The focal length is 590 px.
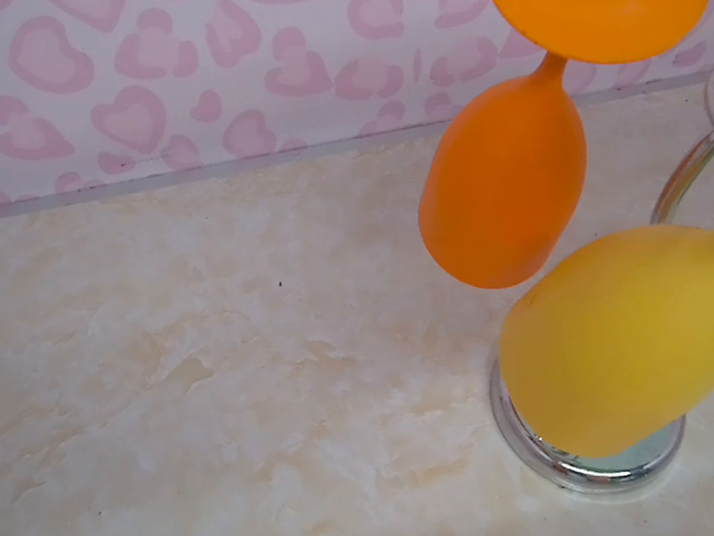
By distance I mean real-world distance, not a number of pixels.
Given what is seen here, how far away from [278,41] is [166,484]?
40.1 cm

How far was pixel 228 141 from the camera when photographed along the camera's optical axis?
0.67 m

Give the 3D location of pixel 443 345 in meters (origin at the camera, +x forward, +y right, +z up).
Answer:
(0.517, 0.074, -0.065)

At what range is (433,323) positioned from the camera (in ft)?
1.74

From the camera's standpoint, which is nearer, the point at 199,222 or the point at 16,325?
the point at 16,325

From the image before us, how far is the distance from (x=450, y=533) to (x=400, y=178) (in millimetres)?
345

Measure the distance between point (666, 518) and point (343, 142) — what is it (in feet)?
1.50

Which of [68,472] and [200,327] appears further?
[200,327]

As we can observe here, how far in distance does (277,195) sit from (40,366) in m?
0.27

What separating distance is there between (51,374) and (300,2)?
15.43 inches

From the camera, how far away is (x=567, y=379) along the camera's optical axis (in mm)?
243

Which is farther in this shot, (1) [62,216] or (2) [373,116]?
(2) [373,116]

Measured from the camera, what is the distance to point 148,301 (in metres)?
0.55

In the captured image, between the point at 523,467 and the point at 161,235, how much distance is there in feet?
1.31

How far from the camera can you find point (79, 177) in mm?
654

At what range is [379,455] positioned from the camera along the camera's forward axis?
0.46m

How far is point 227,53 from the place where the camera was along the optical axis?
23.42 inches

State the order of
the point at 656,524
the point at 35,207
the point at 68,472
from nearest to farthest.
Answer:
the point at 656,524 < the point at 68,472 < the point at 35,207

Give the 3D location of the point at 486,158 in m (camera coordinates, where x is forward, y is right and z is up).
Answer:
(0.289, 0.061, 0.048)

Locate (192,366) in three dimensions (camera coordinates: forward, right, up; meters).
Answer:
(0.509, -0.144, -0.081)

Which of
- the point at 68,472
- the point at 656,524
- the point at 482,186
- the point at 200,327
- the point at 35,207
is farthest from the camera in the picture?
the point at 35,207

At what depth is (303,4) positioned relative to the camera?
580 mm

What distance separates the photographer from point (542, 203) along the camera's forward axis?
0.969ft
